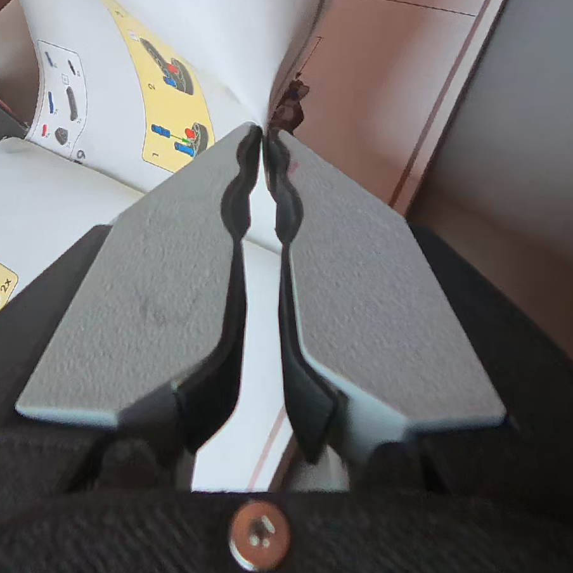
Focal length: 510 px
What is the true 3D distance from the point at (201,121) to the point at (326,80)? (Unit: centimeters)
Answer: 6.7 cm.
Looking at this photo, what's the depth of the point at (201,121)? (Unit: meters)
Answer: 0.177 m.
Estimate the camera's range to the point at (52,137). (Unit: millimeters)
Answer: 232 mm.
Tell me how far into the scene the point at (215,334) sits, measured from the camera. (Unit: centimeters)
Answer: 7.7 cm.
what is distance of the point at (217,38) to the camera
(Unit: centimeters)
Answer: 11.7 cm.
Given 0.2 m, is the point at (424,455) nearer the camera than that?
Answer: Yes.
